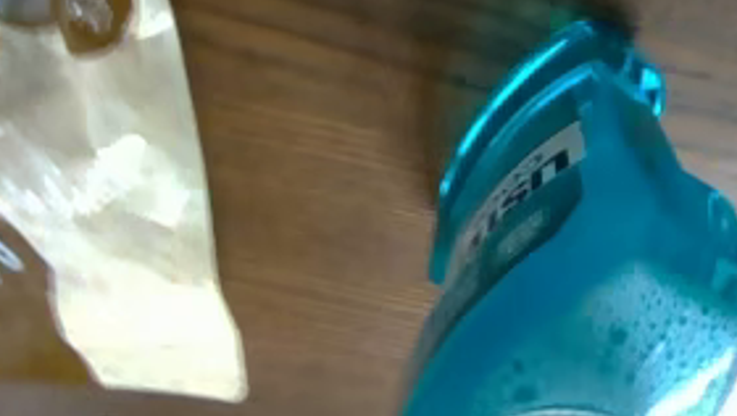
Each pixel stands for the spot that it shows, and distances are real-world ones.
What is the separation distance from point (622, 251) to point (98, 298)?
154mm

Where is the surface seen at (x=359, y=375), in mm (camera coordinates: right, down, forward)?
(-1, 51, 271)

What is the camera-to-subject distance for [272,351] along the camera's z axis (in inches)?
10.74

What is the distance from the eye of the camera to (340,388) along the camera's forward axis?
274 mm

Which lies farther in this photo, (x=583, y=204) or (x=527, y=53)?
(x=527, y=53)

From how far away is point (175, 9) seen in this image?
236 millimetres

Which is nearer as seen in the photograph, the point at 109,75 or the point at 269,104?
the point at 109,75

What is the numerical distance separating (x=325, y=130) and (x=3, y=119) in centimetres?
7.6

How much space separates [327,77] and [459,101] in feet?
0.118

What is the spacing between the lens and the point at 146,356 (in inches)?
9.59

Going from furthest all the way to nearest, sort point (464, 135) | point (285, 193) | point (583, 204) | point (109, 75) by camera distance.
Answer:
1. point (285, 193)
2. point (464, 135)
3. point (109, 75)
4. point (583, 204)

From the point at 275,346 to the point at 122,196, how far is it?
0.080m

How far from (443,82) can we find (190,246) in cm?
7.6

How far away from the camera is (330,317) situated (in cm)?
26.5

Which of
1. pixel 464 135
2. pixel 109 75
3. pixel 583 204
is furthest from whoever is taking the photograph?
pixel 464 135

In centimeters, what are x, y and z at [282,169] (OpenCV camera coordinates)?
(-2.3, -1.1, 24.9)

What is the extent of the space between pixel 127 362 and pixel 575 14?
0.495 ft

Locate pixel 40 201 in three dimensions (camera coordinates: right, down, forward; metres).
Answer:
(-0.073, -0.002, 0.215)

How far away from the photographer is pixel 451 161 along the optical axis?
236 mm

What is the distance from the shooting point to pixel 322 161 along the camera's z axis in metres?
0.246

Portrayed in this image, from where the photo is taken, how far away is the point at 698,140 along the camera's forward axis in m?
0.223

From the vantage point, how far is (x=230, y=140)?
24.8 cm
